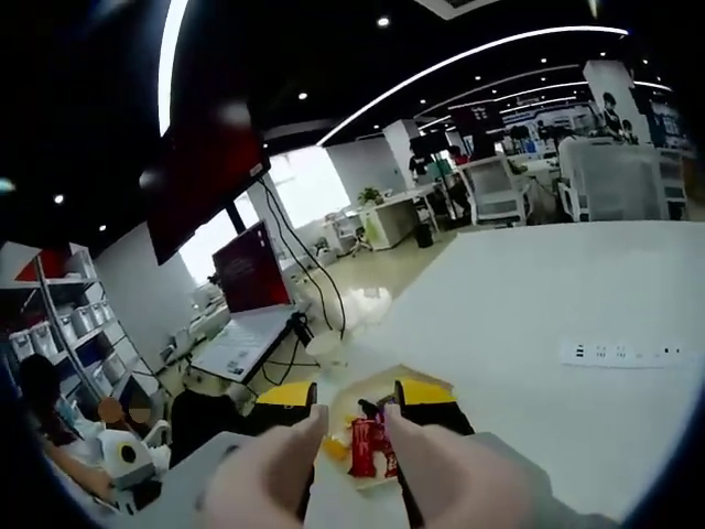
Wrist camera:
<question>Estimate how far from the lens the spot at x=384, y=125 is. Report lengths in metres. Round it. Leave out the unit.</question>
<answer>5.4</answer>
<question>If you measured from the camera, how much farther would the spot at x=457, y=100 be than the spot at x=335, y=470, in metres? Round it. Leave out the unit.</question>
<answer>4.0</answer>
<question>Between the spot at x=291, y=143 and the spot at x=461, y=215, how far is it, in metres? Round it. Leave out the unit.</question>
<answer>3.9</answer>
